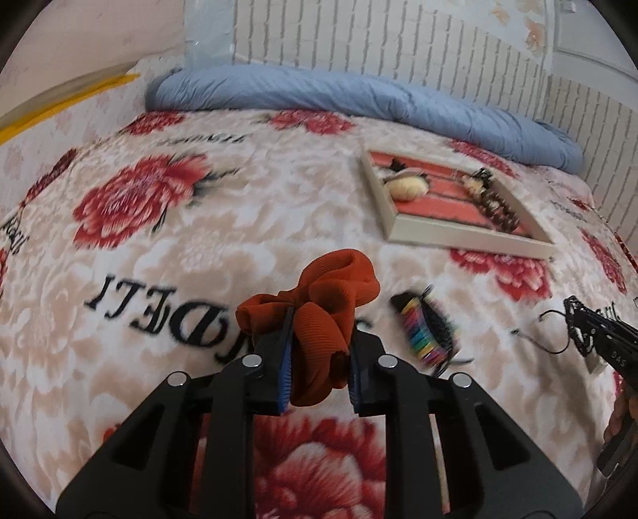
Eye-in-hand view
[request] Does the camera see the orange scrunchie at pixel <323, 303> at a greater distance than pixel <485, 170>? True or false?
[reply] false
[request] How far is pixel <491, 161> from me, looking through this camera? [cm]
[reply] 63.9 centimeters
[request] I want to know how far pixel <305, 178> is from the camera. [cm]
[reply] 36.3 centimeters
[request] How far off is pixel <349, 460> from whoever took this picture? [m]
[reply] 0.113 meters
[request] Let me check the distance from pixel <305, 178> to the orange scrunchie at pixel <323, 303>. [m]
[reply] 0.293 meters
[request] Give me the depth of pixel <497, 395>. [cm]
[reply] 14.6 centimeters
